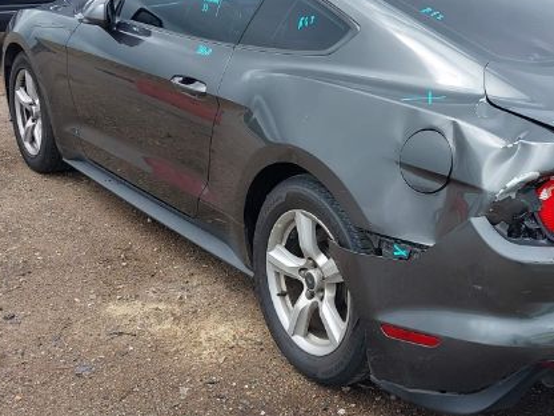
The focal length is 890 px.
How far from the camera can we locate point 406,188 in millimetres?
2577

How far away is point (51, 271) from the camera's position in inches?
168

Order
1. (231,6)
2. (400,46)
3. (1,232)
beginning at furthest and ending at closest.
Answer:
(1,232) > (231,6) > (400,46)

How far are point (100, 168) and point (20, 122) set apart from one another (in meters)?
1.25

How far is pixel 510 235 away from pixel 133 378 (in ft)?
5.24

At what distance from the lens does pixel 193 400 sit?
318cm

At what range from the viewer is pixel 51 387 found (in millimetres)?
3303

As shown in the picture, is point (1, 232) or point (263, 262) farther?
point (1, 232)

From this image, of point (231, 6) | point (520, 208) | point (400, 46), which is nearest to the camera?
point (520, 208)

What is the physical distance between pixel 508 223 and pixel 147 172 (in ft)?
7.13

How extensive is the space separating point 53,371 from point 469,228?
5.75ft

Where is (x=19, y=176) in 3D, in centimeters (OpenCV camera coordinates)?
(-155, -20, 562)

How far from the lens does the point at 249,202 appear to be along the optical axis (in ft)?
11.2

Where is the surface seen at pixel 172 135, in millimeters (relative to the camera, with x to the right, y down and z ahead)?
(-441, -311, 3864)

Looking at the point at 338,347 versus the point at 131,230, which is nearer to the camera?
the point at 338,347

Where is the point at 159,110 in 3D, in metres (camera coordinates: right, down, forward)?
(-0.51, -0.43, 3.94)

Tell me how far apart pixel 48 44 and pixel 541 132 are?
11.1 feet

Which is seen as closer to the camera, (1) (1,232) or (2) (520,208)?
(2) (520,208)

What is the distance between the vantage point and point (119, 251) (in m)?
4.49

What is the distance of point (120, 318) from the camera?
12.5ft

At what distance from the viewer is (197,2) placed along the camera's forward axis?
3.94m

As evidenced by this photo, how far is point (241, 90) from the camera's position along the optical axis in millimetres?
3345

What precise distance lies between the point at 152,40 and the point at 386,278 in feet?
6.32
